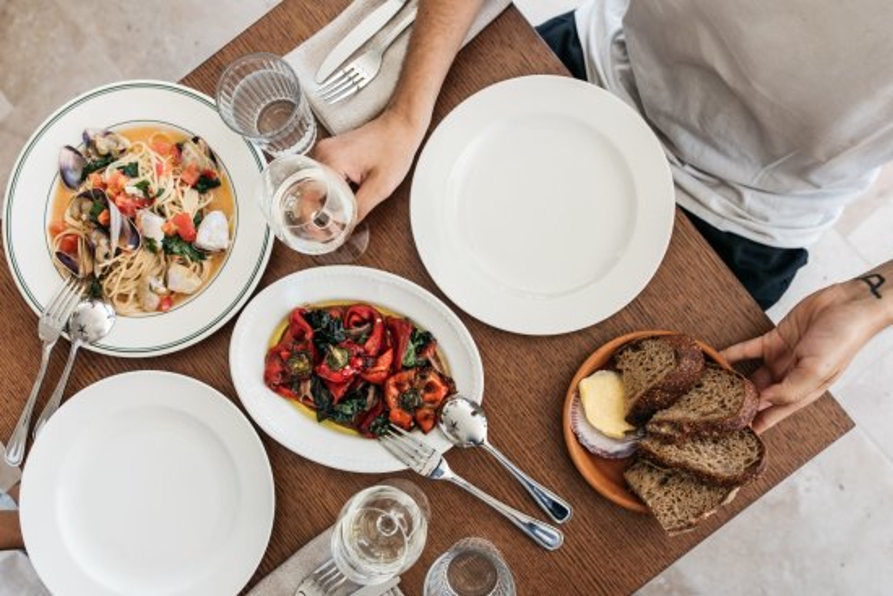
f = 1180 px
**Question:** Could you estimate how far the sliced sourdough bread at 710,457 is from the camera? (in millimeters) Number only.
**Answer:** 1178

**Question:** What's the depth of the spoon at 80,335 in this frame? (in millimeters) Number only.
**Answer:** 1212

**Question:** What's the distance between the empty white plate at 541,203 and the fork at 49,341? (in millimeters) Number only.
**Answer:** 529

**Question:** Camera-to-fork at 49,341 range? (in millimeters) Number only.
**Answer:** 1220

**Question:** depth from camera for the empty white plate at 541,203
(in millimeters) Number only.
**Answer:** 1229

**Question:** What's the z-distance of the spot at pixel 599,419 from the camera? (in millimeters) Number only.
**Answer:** 1184

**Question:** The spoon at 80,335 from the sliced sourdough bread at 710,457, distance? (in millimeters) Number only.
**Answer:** 652

